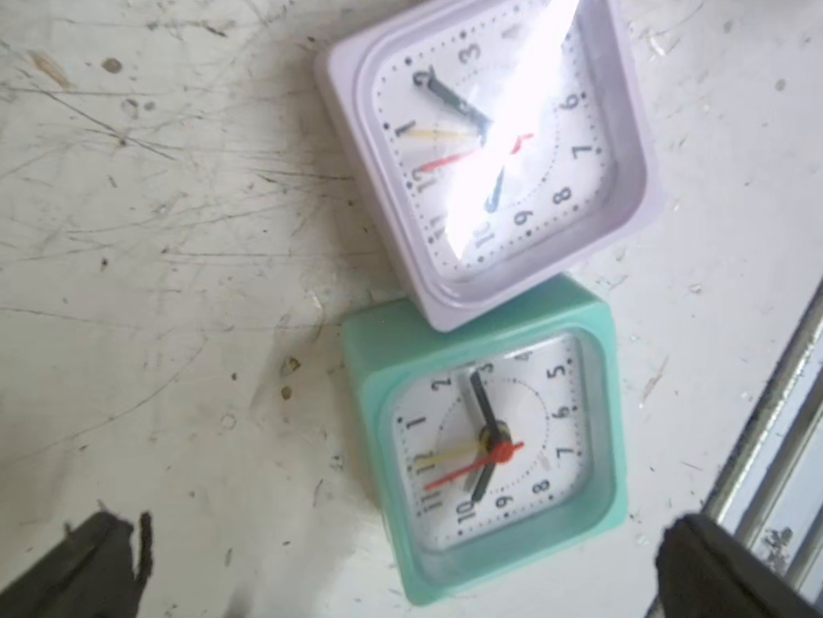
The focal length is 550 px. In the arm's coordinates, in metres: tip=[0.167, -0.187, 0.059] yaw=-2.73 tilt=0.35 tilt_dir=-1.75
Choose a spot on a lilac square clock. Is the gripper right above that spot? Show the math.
Lilac square clock: at (482, 98)
Spot straight below the gripper: (378, 460)
Error right in the image ≈ 0.025 m
Error up in the image ≈ 0.071 m
Image right, in the arm's axes = (cos(yaw), sin(yaw)) = (cos(-2.73), sin(-2.73)) = (-0.916, -0.400)
Image up, in the arm's axes = (-sin(yaw), cos(yaw)) = (0.400, -0.916)
Move = error right × image right + error up × image up = 0.025 × (-0.916, -0.400) + 0.071 × (0.400, -0.916) = (0.005, -0.075) m
New position = tip + move = (0.167, -0.187) + (0.005, -0.075) = (0.172, -0.262) m
Length of the move = √(0.005² + (-0.075)²) = 0.075 m
Lined up (within 0.02 m)? 0.075 ≥ 0.02, so no
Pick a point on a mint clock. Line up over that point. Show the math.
Mint clock: at (487, 408)
Spot straight below the gripper: (378, 460)
Error right in the image ≈ 0.028 m
Error up in the image ≈ 0.004 m
Image right, in the arm's axes = (cos(yaw), sin(yaw)) = (cos(-2.73), sin(-2.73)) = (-0.916, -0.400)
Image up, in the arm's axes = (-sin(yaw), cos(yaw)) = (0.400, -0.916)
Move = error right × image right + error up × image up = 0.028 × (-0.916, -0.400) + 0.004 × (0.400, -0.916) = (-0.024, -0.015) m
New position = tip + move = (0.167, -0.187) + (-0.024, -0.015) = (0.143, -0.202) m
Length of the move = √((-0.024)² + (-0.015)²) = 0.028 m
Lined up already (within 0.02 m)? 0.028 ≥ 0.02, so no
